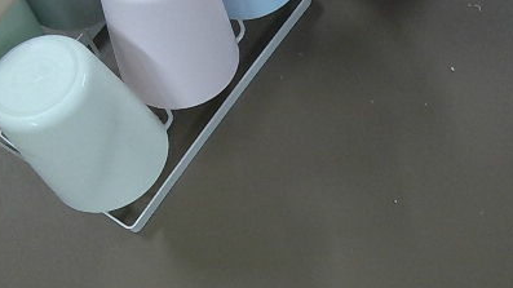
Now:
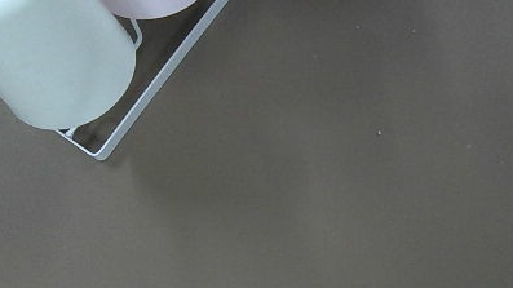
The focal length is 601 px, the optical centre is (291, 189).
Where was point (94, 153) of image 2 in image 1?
[130, 225]
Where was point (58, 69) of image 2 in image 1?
[100, 162]
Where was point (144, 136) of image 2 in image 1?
[175, 208]
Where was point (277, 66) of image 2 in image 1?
[297, 140]
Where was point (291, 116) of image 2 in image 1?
[312, 187]
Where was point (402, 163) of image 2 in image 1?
[418, 230]
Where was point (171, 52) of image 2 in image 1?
[199, 129]
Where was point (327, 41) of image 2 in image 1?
[344, 116]
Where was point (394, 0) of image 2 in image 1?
[406, 76]
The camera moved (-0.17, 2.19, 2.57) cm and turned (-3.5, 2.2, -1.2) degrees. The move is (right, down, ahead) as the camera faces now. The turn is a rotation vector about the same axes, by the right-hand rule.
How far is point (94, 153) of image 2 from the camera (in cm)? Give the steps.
Same point in image 1: (130, 225)
Lens distortion: small
With the camera's turn undone = (130, 225) rotated by (3.5, -2.2, 1.2) degrees = (105, 185)
Parallax in y = 185 - 153 = 32 px
Pixels from centre = 185 - 189 = -4 px
Depth = (focal length * move down - pixels from centre * move ahead) / parallax = (601 * 2.19 - (-4) * 2.57) / 32 = (1316.19 - (-10.28)) / 32 = 1326.47 / 32 = 41.5 cm
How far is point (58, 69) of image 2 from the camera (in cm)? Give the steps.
Same point in image 1: (100, 162)
Lens distortion: small
With the camera's turn undone = (100, 162) rotated by (3.5, -2.2, 1.2) degrees = (74, 120)
Parallax in y = 120 - 69 = 51 px
Pixels from centre = 120 - 189 = -69 px
Depth = (focal length * move down - pixels from centre * move ahead) / parallax = (601 * 2.19 - (-69) * 2.57) / 51 = (1316.19 - (-177.33)) / 51 = 1493.52 / 51 = 29.3 cm
